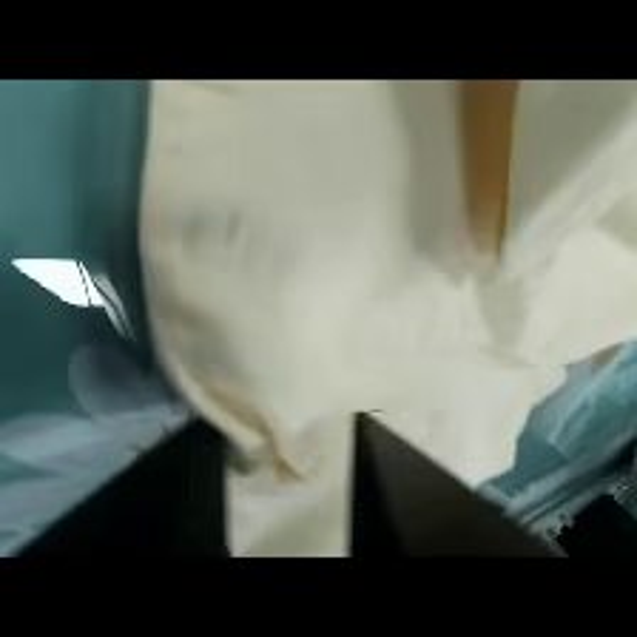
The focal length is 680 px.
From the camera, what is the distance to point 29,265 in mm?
125

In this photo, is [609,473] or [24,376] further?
[609,473]

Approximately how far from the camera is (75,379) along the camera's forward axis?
149mm

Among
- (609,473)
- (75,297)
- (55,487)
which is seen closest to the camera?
(75,297)

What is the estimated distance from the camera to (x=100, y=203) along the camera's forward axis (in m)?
0.125

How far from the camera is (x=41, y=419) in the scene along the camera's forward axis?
0.150 meters

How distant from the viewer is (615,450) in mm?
601

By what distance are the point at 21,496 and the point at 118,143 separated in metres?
0.091

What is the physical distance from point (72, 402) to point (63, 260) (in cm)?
3.9

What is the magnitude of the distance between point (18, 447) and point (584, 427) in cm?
41.7

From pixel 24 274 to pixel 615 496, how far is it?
0.673 meters

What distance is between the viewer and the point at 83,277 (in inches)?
5.25

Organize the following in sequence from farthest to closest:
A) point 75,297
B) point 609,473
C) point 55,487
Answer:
point 609,473 → point 55,487 → point 75,297

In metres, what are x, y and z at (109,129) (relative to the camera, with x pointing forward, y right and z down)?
(0.117, -0.032, -0.034)

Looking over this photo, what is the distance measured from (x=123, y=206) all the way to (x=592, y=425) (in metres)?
0.441

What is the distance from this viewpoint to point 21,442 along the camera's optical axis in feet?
0.496

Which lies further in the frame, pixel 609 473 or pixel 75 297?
pixel 609 473

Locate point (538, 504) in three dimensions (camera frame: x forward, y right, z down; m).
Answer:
(0.555, 0.197, 0.143)

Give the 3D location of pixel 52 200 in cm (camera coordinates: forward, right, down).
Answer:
(11.9, -4.3, -2.3)

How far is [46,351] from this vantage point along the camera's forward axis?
0.457 ft

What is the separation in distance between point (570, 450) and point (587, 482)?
15.1 cm

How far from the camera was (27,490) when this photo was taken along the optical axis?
162 mm
